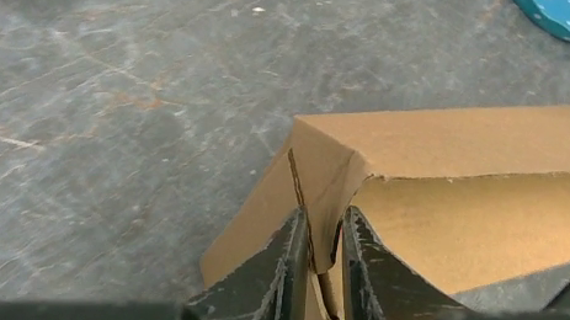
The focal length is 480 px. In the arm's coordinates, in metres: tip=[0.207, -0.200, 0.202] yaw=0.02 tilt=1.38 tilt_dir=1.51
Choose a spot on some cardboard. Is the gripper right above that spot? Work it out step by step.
Cardboard: pixel (550, 168)
Going straight down, the gripper lands at: (323, 218)
Error right in the picture ≈ 0.076 m
Error up in the picture ≈ 0.021 m
Picture right, in the arm's axes = (cos(yaw), sin(yaw)) = (cos(0.02), sin(0.02)) = (1.000, 0.020)
Picture up, in the arm's axes = (-sin(yaw), cos(yaw)) = (-0.020, 1.000)
Move = error right * picture right + error up * picture up = 0.076 * (1.000, 0.020) + 0.021 * (-0.020, 1.000) = (0.076, 0.023) m
Goal = tip + move = (0.207, -0.200) + (0.076, 0.023) = (0.283, -0.177) m
Distance to move = sqrt(0.076^2 + 0.023^2) = 0.079 m
Lined up (within 0.02 m)? 0.079 >= 0.02, so no
